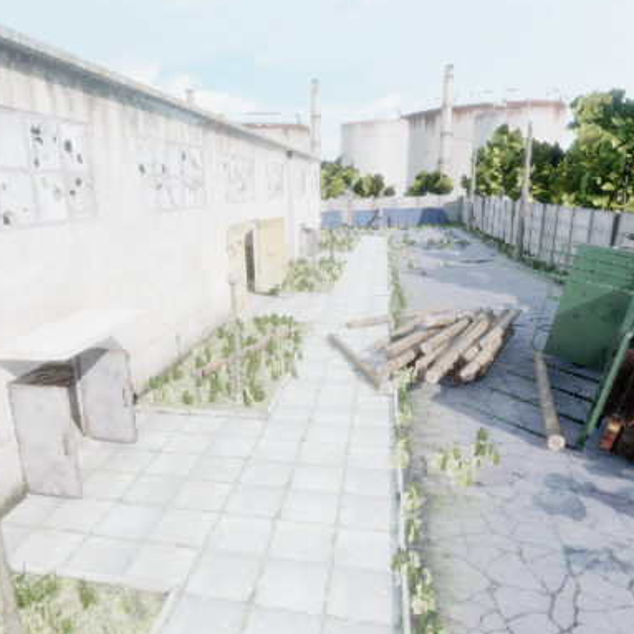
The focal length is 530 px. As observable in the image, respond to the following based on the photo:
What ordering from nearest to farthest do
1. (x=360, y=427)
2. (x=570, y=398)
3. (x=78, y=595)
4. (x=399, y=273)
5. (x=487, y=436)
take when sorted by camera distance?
(x=78, y=595) < (x=487, y=436) < (x=360, y=427) < (x=570, y=398) < (x=399, y=273)

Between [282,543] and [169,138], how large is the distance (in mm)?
12610

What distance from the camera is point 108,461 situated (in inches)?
418

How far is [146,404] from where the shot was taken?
538 inches

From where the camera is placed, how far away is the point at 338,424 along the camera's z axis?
12.6m

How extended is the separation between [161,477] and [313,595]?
4.24m

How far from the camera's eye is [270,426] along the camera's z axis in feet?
41.0

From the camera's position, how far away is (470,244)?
5056 cm

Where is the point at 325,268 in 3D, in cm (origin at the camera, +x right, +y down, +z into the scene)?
(32, -312, 3640)

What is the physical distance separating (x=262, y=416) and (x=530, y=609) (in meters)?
7.14

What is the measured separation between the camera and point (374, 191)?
78932 millimetres

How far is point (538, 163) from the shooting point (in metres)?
40.4

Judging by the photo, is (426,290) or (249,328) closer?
(249,328)

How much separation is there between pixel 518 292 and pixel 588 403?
1493cm

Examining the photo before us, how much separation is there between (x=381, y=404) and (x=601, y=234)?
65.0 ft

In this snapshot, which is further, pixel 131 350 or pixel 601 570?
pixel 131 350

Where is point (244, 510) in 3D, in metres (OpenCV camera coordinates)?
(-1.31, 3.43, 9.06)

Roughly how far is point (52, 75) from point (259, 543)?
379 inches

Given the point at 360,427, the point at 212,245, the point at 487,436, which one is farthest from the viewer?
the point at 212,245

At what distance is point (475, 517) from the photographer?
916 centimetres

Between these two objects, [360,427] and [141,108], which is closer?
[360,427]

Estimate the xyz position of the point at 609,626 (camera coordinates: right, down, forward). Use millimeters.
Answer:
(3592, 3888, 6976)

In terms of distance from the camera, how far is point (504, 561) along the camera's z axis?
26.5 feet
